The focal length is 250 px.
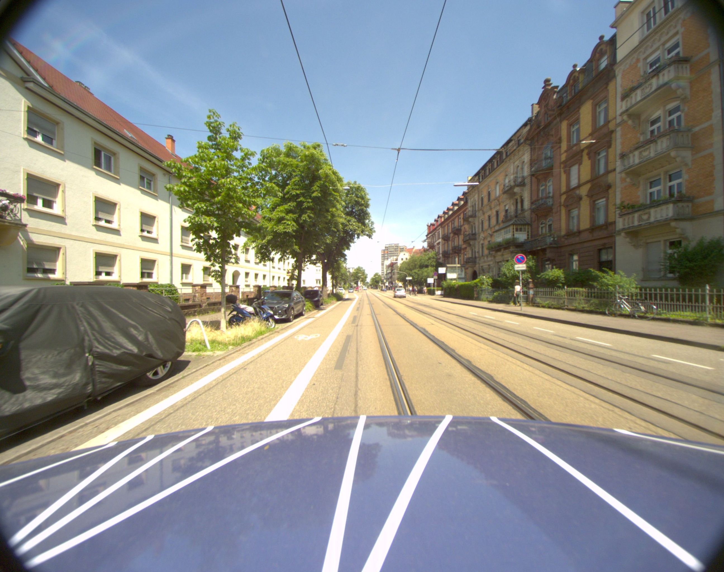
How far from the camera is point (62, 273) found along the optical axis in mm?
12144

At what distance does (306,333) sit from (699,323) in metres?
13.8

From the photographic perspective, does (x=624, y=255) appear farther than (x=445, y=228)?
No

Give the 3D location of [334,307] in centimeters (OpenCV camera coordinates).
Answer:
(-248, 160, 2150)

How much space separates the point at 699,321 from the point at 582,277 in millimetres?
8522

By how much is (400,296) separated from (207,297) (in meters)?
25.7

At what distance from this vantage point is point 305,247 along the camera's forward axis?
1756 cm

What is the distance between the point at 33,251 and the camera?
11.2 metres

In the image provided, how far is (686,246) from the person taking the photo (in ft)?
44.2

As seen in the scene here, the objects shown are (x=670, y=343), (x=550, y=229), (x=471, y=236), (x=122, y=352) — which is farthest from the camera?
(x=471, y=236)

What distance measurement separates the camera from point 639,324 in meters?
9.78

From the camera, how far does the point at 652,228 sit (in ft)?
50.3

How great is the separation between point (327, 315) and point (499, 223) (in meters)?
28.0

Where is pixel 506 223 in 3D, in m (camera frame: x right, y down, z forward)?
(16.36, -7.47, 29.07)

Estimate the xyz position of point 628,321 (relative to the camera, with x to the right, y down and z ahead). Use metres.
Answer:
(10.86, 1.32, 10.40)

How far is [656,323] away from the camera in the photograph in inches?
375

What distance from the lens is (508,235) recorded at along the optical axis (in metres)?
27.7

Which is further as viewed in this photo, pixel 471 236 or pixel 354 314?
pixel 471 236

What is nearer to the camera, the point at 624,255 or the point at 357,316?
the point at 357,316

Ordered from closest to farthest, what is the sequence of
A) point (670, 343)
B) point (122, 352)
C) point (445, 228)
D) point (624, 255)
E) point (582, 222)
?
point (122, 352)
point (670, 343)
point (624, 255)
point (582, 222)
point (445, 228)

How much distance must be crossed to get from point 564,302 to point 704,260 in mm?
5693

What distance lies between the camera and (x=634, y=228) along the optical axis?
15512 mm

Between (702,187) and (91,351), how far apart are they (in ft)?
78.5
